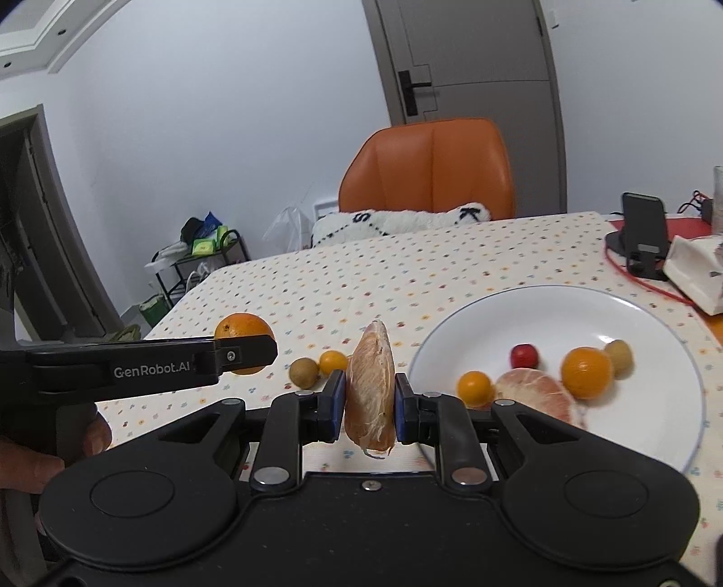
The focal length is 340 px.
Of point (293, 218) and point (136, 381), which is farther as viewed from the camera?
point (293, 218)

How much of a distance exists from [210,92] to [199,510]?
81.29 inches

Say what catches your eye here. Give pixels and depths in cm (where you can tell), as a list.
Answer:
- brownish round fruit (618, 355): 19.3 cm
- red fruit (524, 356): 22.3 cm
- brown round fruit (304, 373): 27.5 cm
- white plate (542, 311): 25.8 cm
- small orange fruit (333, 363)
- peeled pomelo wedge (372, 393): 12.1 cm

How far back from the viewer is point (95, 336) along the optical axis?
89.67 inches

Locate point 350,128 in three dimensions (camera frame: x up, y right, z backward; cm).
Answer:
(86.4, -10.6, -155.9)

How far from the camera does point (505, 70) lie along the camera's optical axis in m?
1.283

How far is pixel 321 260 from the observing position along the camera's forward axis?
52.8 cm

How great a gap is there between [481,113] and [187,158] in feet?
5.503

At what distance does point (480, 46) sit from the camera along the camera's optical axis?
48.72 inches

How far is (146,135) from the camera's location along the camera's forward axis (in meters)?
1.614

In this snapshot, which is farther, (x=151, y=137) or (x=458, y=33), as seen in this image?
(x=151, y=137)

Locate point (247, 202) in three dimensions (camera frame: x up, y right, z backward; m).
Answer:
(0.558, -0.720, -1.819)

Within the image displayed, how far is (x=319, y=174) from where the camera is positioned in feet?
5.589

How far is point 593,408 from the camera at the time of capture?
0.616 feet

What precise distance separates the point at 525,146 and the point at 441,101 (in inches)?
19.02

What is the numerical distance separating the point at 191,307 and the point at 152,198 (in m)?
1.921

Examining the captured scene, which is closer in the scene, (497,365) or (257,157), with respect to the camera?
(497,365)

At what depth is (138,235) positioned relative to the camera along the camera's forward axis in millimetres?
1999
